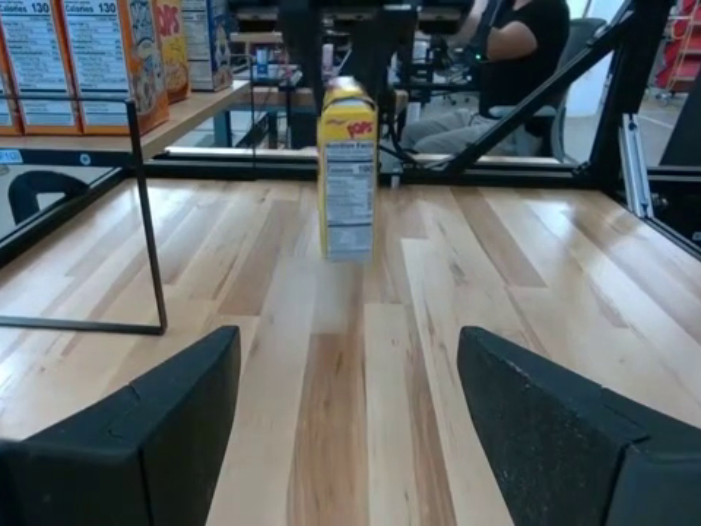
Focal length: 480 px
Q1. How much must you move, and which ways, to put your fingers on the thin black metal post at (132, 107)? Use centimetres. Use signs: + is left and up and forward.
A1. 12.8, 4.9, 22.5

